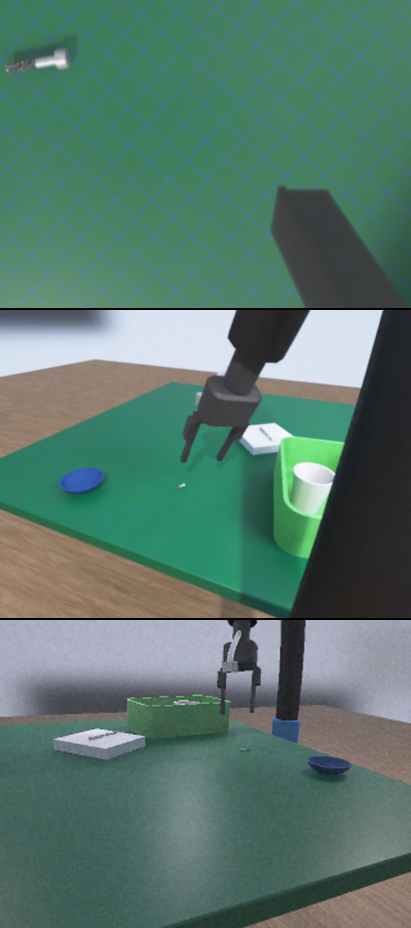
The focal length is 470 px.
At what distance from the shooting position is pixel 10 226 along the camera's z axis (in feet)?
0.586

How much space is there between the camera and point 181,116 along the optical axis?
17.6cm

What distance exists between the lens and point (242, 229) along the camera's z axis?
184 millimetres

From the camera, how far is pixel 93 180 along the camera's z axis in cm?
17.8

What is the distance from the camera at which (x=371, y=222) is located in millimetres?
186

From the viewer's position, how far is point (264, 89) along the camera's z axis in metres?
0.177
